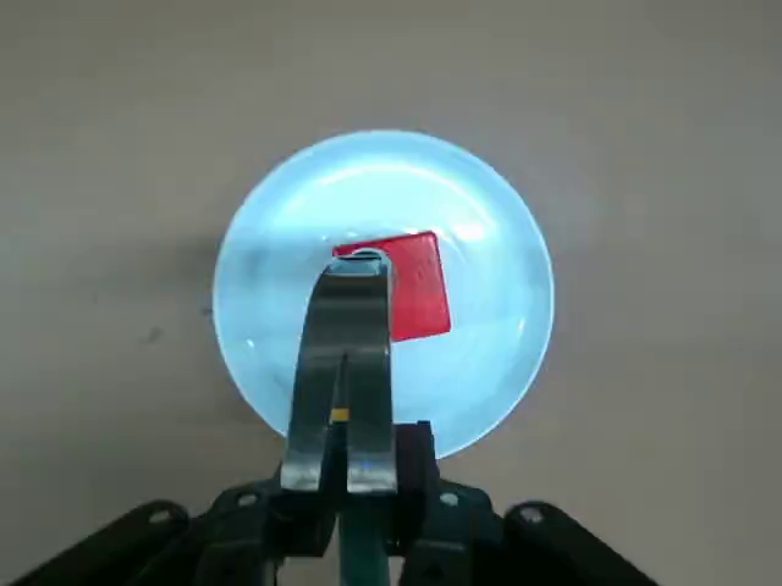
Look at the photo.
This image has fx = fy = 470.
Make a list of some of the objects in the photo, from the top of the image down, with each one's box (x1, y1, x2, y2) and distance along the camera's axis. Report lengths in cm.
- light blue plate: [214, 131, 554, 457], 28.5 cm
- red plastic square: [332, 231, 451, 342], 22.8 cm

